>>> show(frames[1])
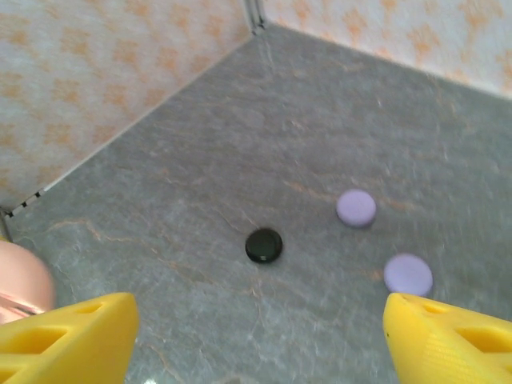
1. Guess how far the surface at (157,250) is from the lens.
The depth is 45.9 cm.
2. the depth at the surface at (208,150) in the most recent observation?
Roughly 55.3 cm.
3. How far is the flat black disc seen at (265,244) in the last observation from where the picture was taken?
Its depth is about 40.1 cm.
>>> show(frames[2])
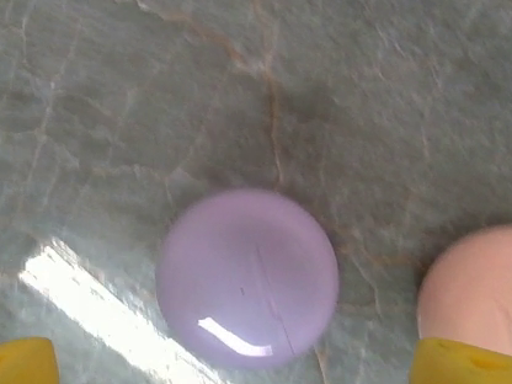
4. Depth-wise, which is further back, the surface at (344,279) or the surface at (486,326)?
I think the surface at (344,279).
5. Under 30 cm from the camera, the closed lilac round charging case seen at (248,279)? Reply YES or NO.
YES
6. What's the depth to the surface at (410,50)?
Looks like 13.3 cm.
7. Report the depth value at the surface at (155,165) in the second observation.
I'd say 14.1 cm.
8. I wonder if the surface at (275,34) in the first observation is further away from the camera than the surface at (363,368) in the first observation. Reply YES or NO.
YES
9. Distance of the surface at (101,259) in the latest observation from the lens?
It's roughly 14.5 cm from the lens.
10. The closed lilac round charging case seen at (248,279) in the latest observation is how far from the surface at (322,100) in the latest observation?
Around 5.4 cm, point to point.
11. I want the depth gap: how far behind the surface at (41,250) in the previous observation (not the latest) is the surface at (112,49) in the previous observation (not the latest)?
Just about 11.5 cm.
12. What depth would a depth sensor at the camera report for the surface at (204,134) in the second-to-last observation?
Around 57.9 cm.
